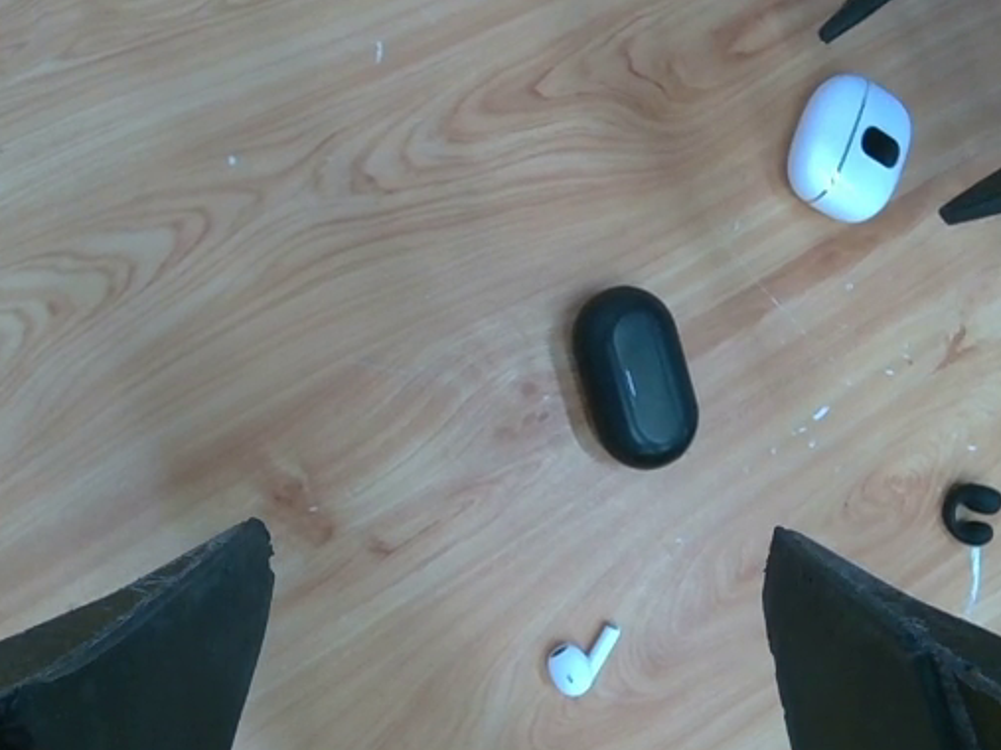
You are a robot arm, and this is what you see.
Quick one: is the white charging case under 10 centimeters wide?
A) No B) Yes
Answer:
B
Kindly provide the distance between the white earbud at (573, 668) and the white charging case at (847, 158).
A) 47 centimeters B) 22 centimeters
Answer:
B
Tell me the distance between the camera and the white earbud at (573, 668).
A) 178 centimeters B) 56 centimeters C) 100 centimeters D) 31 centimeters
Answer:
D
